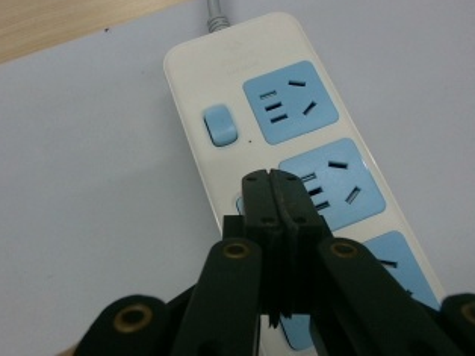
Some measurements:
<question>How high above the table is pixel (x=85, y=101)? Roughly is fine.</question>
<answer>Its height is 0 cm.</answer>
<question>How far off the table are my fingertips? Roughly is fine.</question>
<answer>The tips are 5 cm up.</answer>
